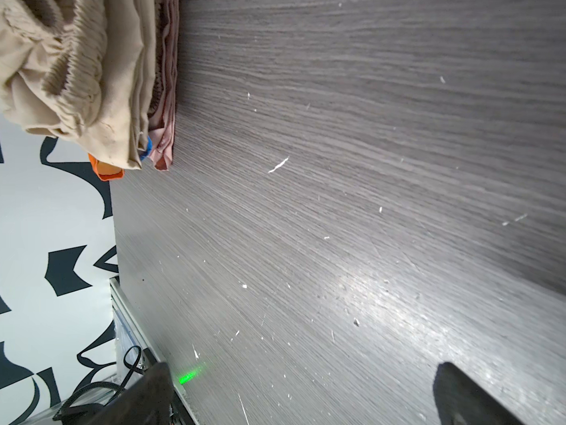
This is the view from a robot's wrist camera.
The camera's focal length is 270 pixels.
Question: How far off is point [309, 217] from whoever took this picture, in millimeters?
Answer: 183 mm.

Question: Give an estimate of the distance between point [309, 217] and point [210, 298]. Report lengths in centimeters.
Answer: 18.4 cm.

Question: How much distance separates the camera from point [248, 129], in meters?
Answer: 0.216 m.

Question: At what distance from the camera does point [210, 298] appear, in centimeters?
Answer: 31.1 cm.

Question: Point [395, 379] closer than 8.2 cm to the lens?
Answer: No.

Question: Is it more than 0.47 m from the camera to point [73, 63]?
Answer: No.

